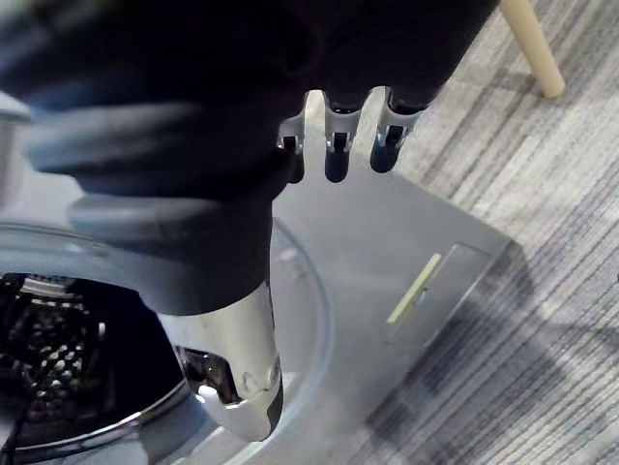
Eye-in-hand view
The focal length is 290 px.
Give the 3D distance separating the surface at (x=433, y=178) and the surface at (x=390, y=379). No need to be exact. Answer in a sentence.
Measured point to point, the surface at (x=433, y=178) and the surface at (x=390, y=379) are 327 millimetres apart.
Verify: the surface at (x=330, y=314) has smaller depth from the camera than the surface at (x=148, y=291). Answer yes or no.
No
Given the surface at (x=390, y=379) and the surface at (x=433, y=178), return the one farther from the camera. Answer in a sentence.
Of the surface at (x=390, y=379) and the surface at (x=433, y=178), the camera is farther from the surface at (x=433, y=178).
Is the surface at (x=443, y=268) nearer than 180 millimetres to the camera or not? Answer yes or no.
No
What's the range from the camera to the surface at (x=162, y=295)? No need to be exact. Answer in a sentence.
The z-distance from the camera to the surface at (x=162, y=295) is 64 millimetres.
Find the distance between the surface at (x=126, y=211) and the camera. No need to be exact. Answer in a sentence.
Looking through the camera, the surface at (x=126, y=211) is about 53 millimetres away.
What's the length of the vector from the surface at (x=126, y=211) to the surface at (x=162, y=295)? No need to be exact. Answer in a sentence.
A straight line from the surface at (x=126, y=211) to the surface at (x=162, y=295) would be 20 millimetres long.
